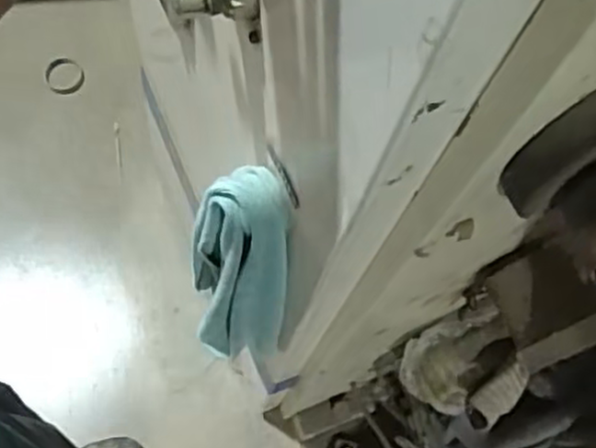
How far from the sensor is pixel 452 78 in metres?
0.34

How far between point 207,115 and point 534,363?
3.727 feet

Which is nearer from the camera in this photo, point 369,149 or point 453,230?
point 369,149

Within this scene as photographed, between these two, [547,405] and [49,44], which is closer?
[547,405]

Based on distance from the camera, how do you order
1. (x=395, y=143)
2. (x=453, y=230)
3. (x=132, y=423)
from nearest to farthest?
(x=395, y=143) < (x=453, y=230) < (x=132, y=423)

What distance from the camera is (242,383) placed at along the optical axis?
4.400 feet

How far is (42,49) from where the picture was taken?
1.58 m

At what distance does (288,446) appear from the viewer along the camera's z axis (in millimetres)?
1308

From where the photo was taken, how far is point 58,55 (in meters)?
1.58

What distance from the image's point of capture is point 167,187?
1.46 m

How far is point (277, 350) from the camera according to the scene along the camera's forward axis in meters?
0.87

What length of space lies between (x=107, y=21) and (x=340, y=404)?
0.98 m

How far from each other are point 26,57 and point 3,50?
5.2cm

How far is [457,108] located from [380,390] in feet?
3.16

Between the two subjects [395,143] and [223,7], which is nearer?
[395,143]

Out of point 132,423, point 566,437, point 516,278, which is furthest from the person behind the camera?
point 132,423

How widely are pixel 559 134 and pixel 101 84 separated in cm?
136.0

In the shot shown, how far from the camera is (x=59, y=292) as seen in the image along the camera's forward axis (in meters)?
1.43

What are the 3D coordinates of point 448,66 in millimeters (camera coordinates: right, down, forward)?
(64, -67, 322)

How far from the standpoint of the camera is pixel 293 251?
65.6 cm

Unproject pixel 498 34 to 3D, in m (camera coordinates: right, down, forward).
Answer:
(0.081, -0.077, 0.309)

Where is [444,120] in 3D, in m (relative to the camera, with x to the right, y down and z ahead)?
(0.071, -0.050, 0.367)

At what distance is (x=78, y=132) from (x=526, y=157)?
1.31 metres
